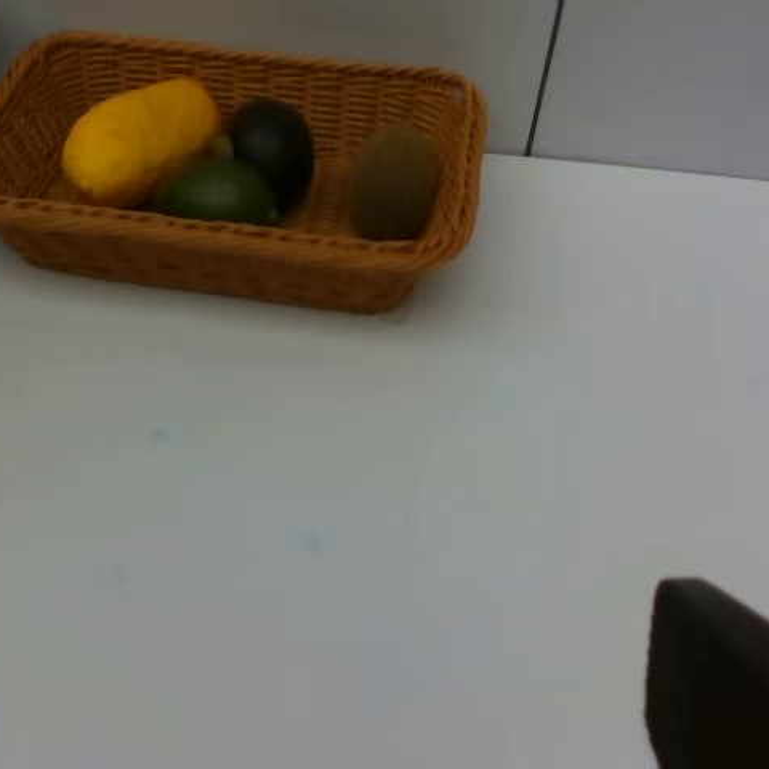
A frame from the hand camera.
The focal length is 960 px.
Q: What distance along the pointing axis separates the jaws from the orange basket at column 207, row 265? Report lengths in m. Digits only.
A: 0.422
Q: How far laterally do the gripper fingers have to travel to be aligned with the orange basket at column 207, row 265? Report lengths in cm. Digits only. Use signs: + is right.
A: -4.6
